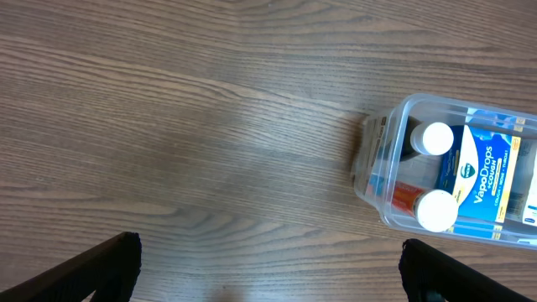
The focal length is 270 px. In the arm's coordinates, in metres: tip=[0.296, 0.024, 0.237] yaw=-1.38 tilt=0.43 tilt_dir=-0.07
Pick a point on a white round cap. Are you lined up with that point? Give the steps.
White round cap: pixel (437, 205)
Going straight down, the gripper lands at: (245, 171)
Gap right in the picture: about 0.149 m
Gap up in the picture: about -0.014 m
Picture right, in the arm's axes = (cos(yaw), sin(yaw)) = (cos(-1.38), sin(-1.38)) = (0.190, -0.982)
Picture up, in the arm's axes = (-sin(yaw), cos(yaw)) = (0.982, 0.190)
Move = gap right * picture right + gap up * picture up = 0.149 * (0.190, -0.982) + (-0.014) * (0.982, 0.190) = (0.015, -0.149) m
Target = tip + move = (0.296, 0.024) + (0.015, -0.149) = (0.311, -0.125) m
Length of the move = sqrt(0.015^2 + (-0.149)^2) = 0.150 m
Lined up (within 0.02 m)? 0.150 >= 0.02, so no
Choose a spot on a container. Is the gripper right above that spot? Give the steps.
Container: pixel (379, 168)
Going straight down, the gripper lands at: (245, 171)
Gap right in the picture: about 0.133 m
Gap up in the picture: about 0.011 m
Picture right, in the arm's axes = (cos(yaw), sin(yaw)) = (cos(-1.38), sin(-1.38)) = (0.190, -0.982)
Picture up, in the arm's axes = (-sin(yaw), cos(yaw)) = (0.982, 0.190)
Move = gap right * picture right + gap up * picture up = 0.133 * (0.190, -0.982) + 0.011 * (0.982, 0.190) = (0.036, -0.129) m
Target = tip + move = (0.296, 0.024) + (0.036, -0.129) = (0.332, -0.105) m
Length of the move = sqrt(0.036^2 + (-0.129)^2) = 0.134 m
Lined up (within 0.02 m)? 0.134 >= 0.02, so no
